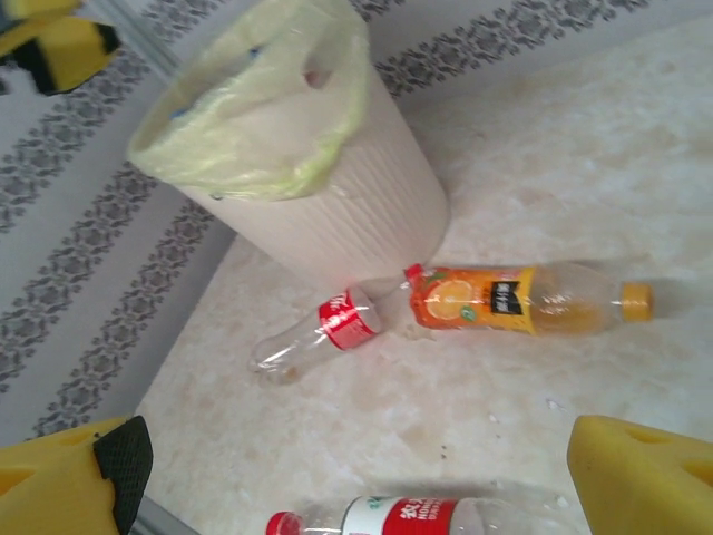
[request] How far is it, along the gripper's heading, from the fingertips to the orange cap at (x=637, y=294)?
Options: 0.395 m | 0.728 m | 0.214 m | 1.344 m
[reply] 0.214 m
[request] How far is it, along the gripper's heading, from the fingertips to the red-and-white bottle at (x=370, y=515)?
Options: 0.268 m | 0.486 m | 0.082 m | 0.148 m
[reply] 0.148 m
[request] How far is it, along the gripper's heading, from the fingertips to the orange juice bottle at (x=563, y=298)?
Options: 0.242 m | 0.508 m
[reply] 0.242 m
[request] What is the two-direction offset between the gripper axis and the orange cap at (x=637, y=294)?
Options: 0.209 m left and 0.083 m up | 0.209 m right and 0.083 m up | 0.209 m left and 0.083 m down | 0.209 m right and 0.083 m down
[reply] 0.209 m right and 0.083 m down
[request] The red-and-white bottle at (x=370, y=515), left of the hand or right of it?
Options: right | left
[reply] right
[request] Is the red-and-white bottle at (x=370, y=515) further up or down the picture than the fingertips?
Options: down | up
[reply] down
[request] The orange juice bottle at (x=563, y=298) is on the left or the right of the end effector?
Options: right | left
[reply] right
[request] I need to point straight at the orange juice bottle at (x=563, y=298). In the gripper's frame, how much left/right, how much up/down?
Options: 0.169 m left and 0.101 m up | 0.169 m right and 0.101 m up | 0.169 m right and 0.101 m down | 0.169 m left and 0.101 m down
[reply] 0.169 m right and 0.101 m down
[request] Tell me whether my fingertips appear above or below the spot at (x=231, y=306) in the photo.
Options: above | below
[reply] below
